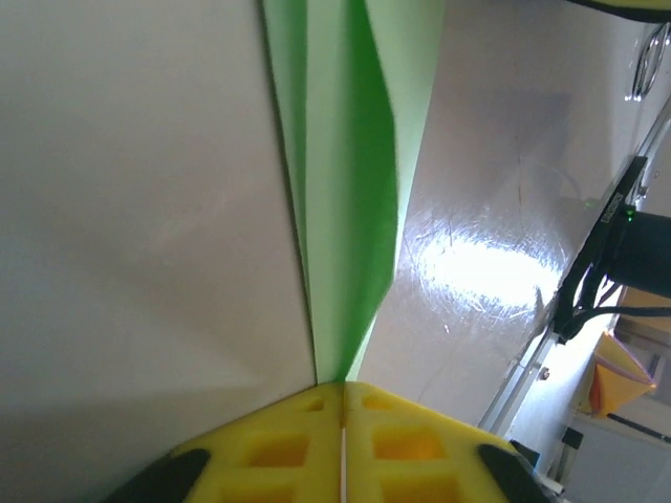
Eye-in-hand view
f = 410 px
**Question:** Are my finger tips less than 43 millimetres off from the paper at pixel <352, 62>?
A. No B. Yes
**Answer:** A.

